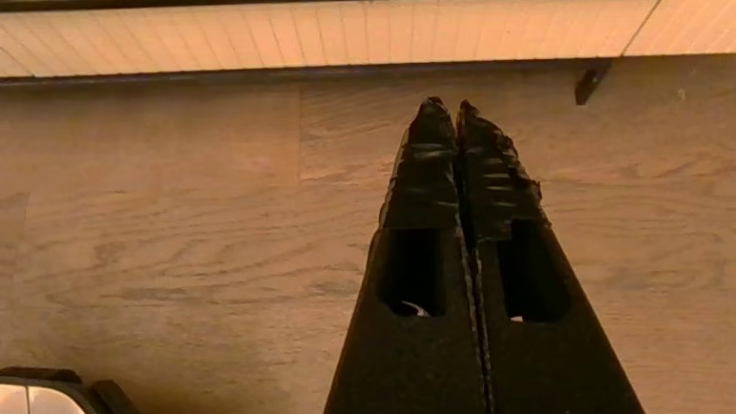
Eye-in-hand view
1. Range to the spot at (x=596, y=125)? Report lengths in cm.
around 67.3 centimetres
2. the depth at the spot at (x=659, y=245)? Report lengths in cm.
around 63.6 centimetres
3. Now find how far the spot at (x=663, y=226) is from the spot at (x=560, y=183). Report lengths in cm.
around 11.6 centimetres
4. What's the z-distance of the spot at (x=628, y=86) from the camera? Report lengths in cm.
around 68.5 centimetres
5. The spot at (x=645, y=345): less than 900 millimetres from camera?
yes
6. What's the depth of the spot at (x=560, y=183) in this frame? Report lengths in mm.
around 657 millimetres
